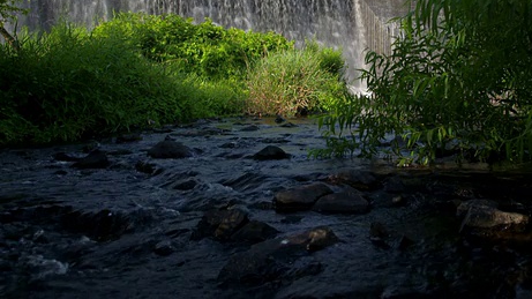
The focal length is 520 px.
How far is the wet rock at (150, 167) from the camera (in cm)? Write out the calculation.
Edge pixels: (135, 164), (161, 171)
Real size ≈ 23.0 cm
Size in pixels = √((161 - 135)² + (171 - 164)²) = 27 px
Distance = focal length · real size / size in pixels = 520 · 23.0 / 27 = 443.0 cm
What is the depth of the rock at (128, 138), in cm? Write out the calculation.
Edge pixels: (115, 139), (141, 136)
Real size ≈ 31.3 cm
Size in pixels = √((141 - 115)² + (139 - 136)²) = 26 px
Distance = focal length · real size / size in pixels = 520 · 31.3 / 26 = 626.0 cm
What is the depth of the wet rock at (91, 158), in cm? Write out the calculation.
Edge pixels: (72, 164), (110, 162)
Real size ≈ 33.2 cm
Size in pixels = √((110 - 72)² + (164 - 162)²) = 38 px
Distance = focal length · real size / size in pixels = 520 · 33.2 / 38 = 454.3 cm
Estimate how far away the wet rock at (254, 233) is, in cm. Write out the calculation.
Edge pixels: (230, 239), (274, 227)
Real size ≈ 22.2 cm
Size in pixels = √((274 - 230)² + (239 - 227)²) = 46 px
Distance = focal length · real size / size in pixels = 520 · 22.2 / 46 = 251.0 cm
